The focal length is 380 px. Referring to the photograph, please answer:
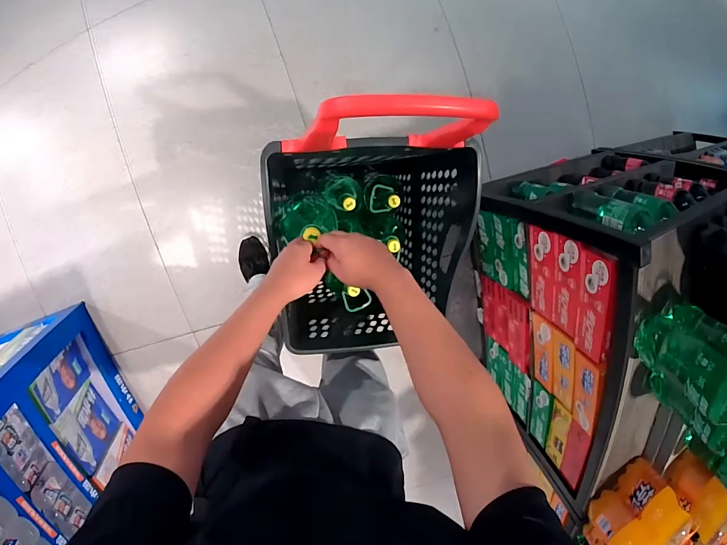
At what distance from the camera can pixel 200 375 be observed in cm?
34.7

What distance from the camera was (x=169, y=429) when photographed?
11.47 inches

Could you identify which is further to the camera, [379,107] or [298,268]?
[298,268]

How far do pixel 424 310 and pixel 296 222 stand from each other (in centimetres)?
33.4

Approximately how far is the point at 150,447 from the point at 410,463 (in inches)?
18.90

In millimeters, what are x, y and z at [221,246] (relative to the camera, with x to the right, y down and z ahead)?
(-461, -86, 1182)

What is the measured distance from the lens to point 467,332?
149.9cm

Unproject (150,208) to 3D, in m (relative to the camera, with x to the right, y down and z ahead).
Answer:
(-0.693, -0.219, 1.103)

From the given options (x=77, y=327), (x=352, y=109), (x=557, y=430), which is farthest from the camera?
(x=77, y=327)

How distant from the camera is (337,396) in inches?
27.69

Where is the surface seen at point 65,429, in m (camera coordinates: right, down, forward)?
(-0.949, 0.526, 0.880)

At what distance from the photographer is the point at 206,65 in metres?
0.993

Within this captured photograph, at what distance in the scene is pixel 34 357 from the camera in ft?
2.515

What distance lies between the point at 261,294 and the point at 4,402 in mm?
833

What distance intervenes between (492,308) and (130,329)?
4.217 ft

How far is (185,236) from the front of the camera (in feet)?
3.762

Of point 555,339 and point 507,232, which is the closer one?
point 555,339

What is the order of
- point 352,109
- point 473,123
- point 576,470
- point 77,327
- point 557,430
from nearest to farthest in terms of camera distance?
point 352,109 → point 473,123 → point 576,470 → point 557,430 → point 77,327

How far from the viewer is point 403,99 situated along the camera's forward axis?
1.313 feet

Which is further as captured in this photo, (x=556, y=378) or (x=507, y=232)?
(x=507, y=232)

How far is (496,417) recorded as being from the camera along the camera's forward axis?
356 mm

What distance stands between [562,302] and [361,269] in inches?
22.45

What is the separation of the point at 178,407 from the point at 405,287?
0.302 meters
